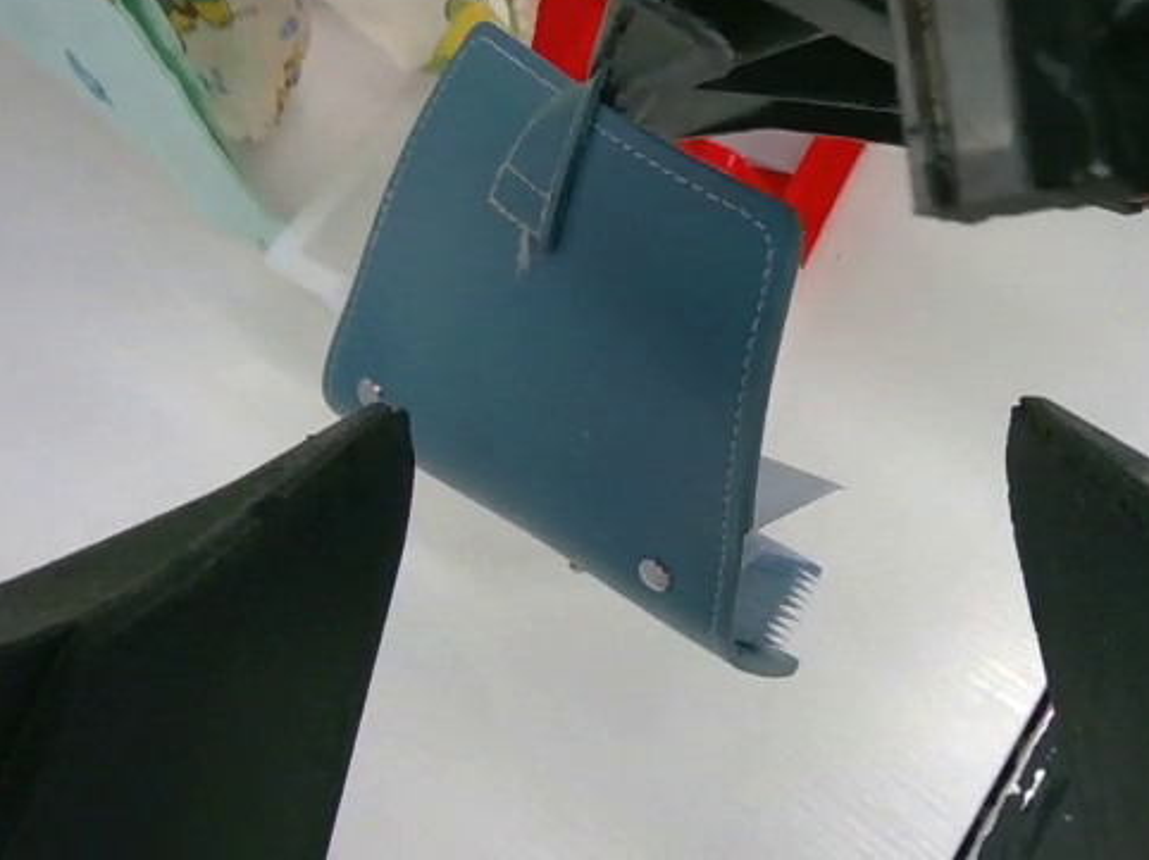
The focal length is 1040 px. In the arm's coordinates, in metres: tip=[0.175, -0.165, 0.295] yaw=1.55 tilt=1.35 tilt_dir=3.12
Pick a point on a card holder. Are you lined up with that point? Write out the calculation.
Card holder: pixel (573, 346)
Where the gripper would land, going straight down: (705, 419)
Error right in the picture ≈ -0.020 m
Error up in the picture ≈ 0.016 m
Picture right, in the arm's axes = (cos(yaw), sin(yaw)) = (cos(1.55), sin(1.55)) = (0.021, 1.000)
Picture up, in the arm's axes = (-sin(yaw), cos(yaw)) = (-1.000, 0.021)
Move = error right × picture right + error up × picture up = -0.020 × (0.021, 1.000) + 0.016 × (-1.000, 0.021) = (-0.016, -0.020) m
Target = tip + move = (0.175, -0.165) + (-0.016, -0.020) = (0.159, -0.185) m
Length of the move = √((-0.016)² + (-0.020)²) = 0.026 m
Lined up (within 0.02 m)? 0.026 ≥ 0.02, so no
